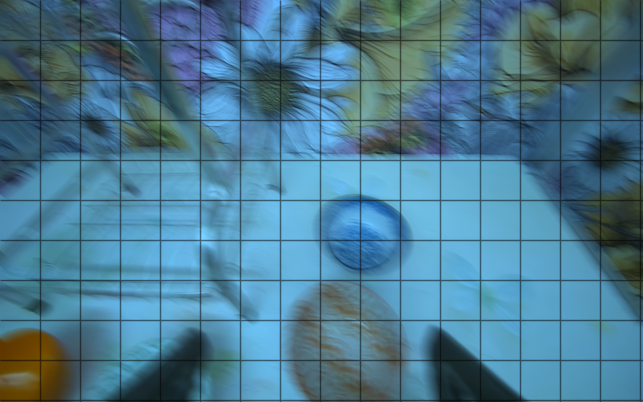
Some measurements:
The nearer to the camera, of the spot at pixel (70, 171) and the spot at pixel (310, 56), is the spot at pixel (310, 56).
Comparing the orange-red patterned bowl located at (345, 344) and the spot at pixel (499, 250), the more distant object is the spot at pixel (499, 250).
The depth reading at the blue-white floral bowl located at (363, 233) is 14.2 inches.
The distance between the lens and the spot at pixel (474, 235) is 14.3 inches.
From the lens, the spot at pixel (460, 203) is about 15.9 inches away.
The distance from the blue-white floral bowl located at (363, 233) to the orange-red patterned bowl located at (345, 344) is 6.0 inches.
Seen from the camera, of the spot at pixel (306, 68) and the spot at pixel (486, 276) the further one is the spot at pixel (306, 68).
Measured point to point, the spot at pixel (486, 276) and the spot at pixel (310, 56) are 17.0 inches apart.
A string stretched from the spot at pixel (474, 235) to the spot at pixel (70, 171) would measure 34.0 inches.
